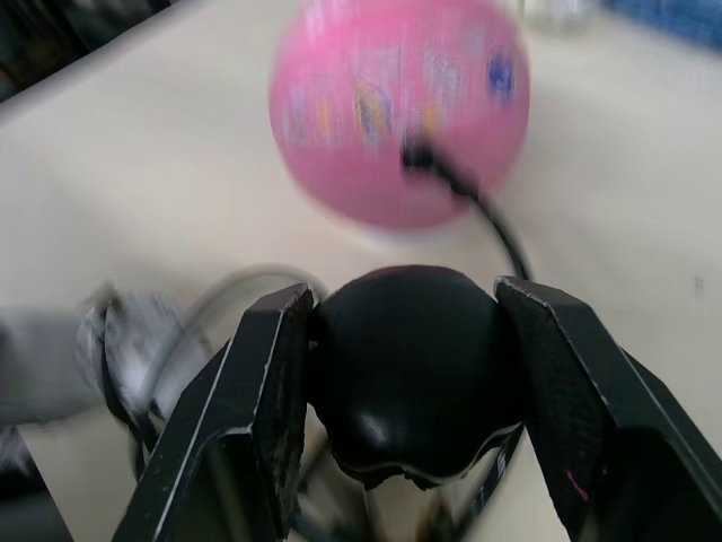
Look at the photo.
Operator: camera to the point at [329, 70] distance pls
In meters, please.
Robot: The camera is 0.260 meters from the point at [329, 70].
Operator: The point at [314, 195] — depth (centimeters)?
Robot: I'd estimate 31.3 centimeters.
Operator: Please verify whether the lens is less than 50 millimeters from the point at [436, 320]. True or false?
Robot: false
